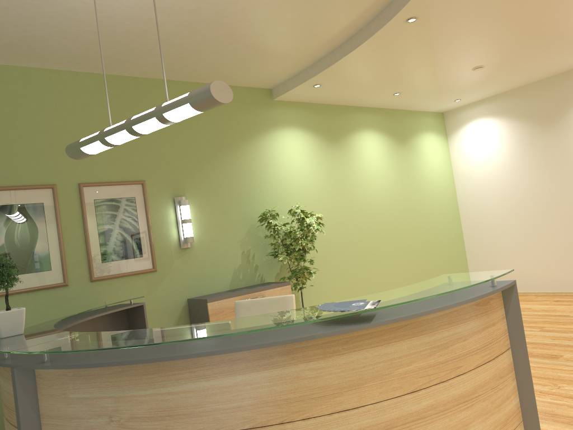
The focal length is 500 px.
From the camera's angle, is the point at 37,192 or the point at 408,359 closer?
the point at 408,359

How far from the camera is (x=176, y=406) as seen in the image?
6.76 feet

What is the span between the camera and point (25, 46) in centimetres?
441

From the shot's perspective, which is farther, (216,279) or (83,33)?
(216,279)

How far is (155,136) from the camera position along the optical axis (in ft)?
18.3

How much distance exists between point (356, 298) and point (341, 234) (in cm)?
470

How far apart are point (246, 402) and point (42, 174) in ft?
12.2

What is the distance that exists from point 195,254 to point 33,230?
1701 mm

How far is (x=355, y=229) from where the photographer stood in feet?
24.0

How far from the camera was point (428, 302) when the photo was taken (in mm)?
2381

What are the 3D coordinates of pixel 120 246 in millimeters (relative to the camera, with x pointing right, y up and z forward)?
(-1736, -330, 5176)

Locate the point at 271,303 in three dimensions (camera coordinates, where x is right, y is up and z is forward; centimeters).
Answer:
(-12, -68, 383)

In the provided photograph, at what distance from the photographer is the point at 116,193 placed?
5219 millimetres

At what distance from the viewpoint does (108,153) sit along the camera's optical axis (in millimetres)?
5226

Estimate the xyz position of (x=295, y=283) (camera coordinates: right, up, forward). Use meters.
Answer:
(0.11, -0.83, 6.08)

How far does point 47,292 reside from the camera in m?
4.70

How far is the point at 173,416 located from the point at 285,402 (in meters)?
0.47

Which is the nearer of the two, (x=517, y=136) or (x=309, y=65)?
(x=309, y=65)

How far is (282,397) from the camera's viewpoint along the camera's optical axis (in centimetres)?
205

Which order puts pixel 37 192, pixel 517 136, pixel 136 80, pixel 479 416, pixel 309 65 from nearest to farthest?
1. pixel 479 416
2. pixel 37 192
3. pixel 136 80
4. pixel 309 65
5. pixel 517 136

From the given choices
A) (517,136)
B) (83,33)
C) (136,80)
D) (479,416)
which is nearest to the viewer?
(479,416)

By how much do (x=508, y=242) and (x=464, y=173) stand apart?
4.64 feet

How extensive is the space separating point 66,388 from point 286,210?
14.9 feet
